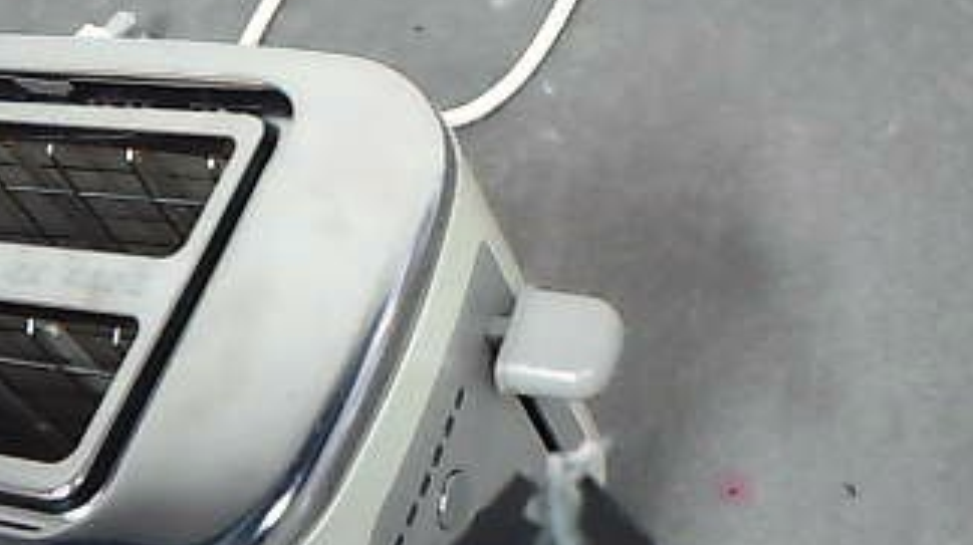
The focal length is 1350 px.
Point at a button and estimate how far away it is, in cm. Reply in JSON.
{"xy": [558, 341], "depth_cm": 32.4}
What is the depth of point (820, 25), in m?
0.542
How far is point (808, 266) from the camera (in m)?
0.477
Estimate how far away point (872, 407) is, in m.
0.439
